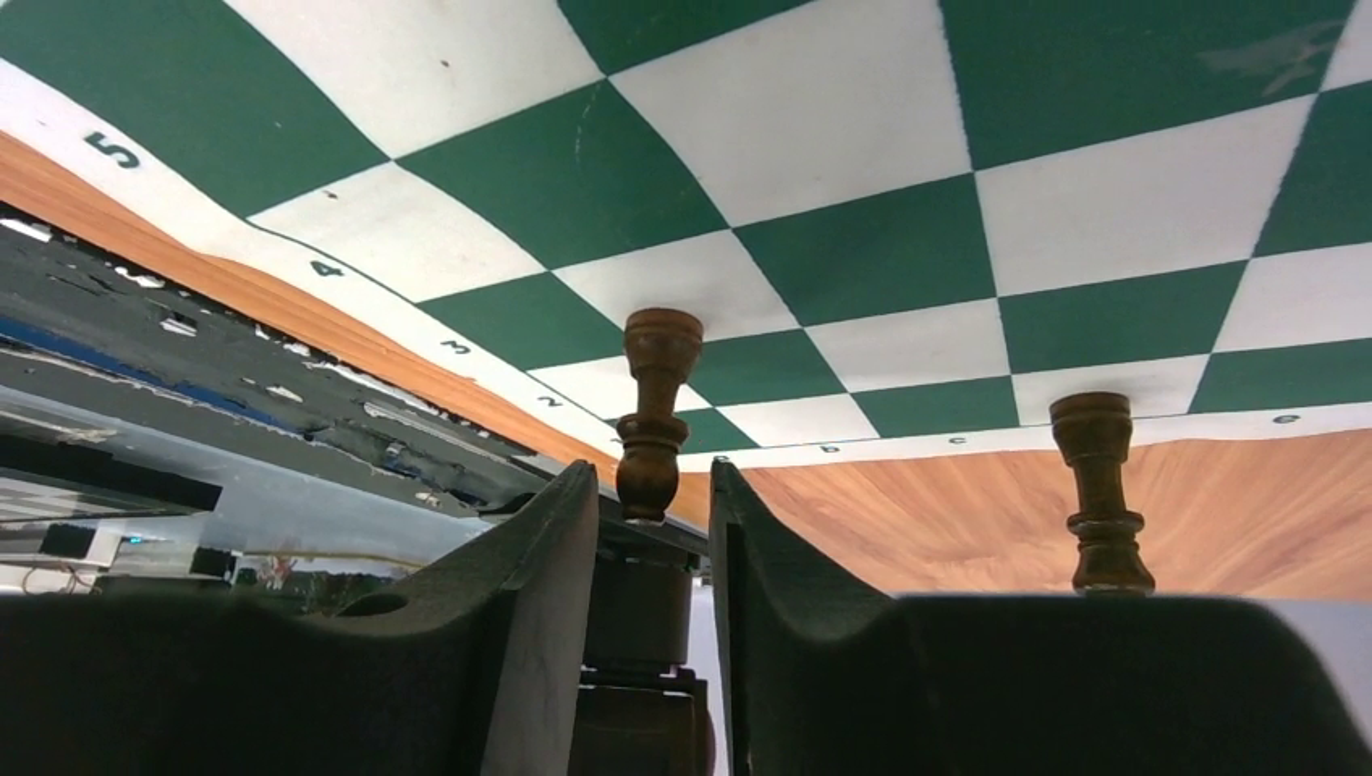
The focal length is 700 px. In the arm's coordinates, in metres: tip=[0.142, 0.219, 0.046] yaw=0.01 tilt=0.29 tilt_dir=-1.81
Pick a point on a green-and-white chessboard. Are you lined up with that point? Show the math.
Green-and-white chessboard: at (984, 206)
Going straight down, the gripper lands at: (653, 461)
Offset right in the image ≈ 0.049 m
Offset up in the image ≈ 0.062 m
Image right, in the arm's axes = (cos(yaw), sin(yaw)) = (cos(0.01), sin(0.01)) = (1.000, 0.010)
Image up, in the arm's axes = (-sin(yaw), cos(yaw)) = (-0.010, 1.000)
Move = offset right × image right + offset up × image up = 0.049 × (1.000, 0.010) + 0.062 × (-0.010, 1.000) = (0.048, 0.062) m
Target = tip + move = (0.142, 0.219) + (0.048, 0.062) = (0.190, 0.281) m
Length of the move = √(0.048² + 0.062²) = 0.078 m
Lined up (within 0.02 m)? 0.078 ≥ 0.02, so no
